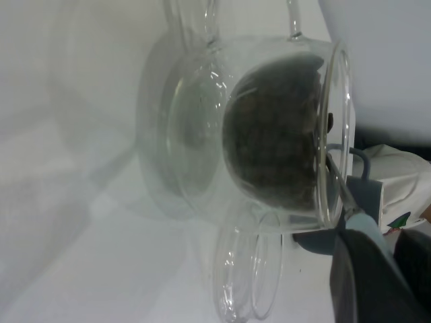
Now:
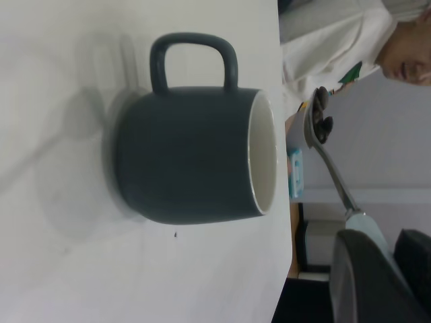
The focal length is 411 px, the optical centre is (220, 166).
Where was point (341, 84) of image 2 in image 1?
[389, 228]
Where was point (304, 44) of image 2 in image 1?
hidden
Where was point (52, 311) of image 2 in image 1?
[263, 273]
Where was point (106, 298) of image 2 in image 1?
[274, 287]
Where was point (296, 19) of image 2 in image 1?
[361, 169]
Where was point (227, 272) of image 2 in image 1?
out of view
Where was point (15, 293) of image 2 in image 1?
[259, 251]
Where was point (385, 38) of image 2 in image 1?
out of view
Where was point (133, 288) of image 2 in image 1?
[281, 292]
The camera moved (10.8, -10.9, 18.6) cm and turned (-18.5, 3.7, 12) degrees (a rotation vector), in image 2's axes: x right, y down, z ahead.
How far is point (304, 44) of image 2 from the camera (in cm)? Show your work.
Same point in image 1: hidden, so can't triangulate
Estimated depth ≈ 96.3 cm
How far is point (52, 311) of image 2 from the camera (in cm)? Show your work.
Same point in image 1: (263, 273)
Lens distortion: small
With the camera's turn undone = (263, 273) rotated by (18.5, -3.7, -12) degrees = (242, 131)
Parallax in x = 242 − 52 = 190 px
Pixels from centre = 242 − 220 = 22 px
Depth = (focal length × move right − pixels from centre × move ahead) ÷ parallax = (411 × 10.8 − 22 × 18.6) ÷ 190 = (4438.8 − 409.2) ÷ 190 = 4029.6 ÷ 190 = 21.2 cm
